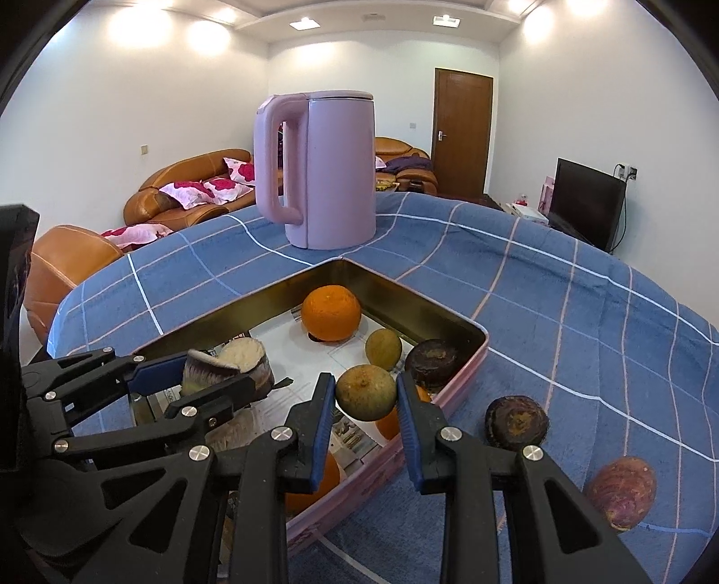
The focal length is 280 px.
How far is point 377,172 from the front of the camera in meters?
3.01

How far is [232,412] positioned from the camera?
11.4cm

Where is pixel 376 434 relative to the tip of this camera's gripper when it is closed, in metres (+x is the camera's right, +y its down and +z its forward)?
(0.007, 0.038, 0.024)

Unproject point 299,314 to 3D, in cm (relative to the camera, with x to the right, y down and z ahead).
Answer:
(-5.4, 0.5, 23.7)

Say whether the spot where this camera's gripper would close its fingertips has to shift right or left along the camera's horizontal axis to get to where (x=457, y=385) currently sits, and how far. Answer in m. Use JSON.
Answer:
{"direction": "right", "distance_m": 0.049}

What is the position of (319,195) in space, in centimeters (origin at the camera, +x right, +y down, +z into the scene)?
(-5.4, -14.2, 32.3)

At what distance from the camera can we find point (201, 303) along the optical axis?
10.15 inches

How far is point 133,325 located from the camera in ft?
0.72

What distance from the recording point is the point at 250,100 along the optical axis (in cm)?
294.2

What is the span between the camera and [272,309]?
0.22 m

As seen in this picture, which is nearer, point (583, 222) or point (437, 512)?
point (437, 512)

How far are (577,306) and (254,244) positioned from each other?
1.417 feet

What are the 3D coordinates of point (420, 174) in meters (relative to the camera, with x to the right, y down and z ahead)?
(0.676, -1.579, 2.908)

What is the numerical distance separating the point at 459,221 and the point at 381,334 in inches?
9.42

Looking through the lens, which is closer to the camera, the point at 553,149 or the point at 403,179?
the point at 553,149

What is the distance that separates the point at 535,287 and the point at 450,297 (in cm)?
11.1

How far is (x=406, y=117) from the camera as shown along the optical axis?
3285 mm

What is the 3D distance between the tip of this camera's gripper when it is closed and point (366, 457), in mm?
49

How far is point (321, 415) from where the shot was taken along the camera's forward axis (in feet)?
0.29

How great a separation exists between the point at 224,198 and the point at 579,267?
8.130 ft

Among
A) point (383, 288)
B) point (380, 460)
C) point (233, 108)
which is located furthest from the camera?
point (233, 108)

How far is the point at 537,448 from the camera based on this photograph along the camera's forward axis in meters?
0.06

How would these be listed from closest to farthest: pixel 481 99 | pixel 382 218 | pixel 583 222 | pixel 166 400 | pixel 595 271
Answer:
pixel 166 400 < pixel 595 271 < pixel 382 218 < pixel 583 222 < pixel 481 99

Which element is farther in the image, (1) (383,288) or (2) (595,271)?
(2) (595,271)

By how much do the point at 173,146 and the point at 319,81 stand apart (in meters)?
2.42

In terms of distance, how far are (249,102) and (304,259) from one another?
13.912ft

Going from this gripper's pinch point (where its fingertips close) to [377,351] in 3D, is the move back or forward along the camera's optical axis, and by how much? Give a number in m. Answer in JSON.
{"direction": "forward", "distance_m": 0.059}
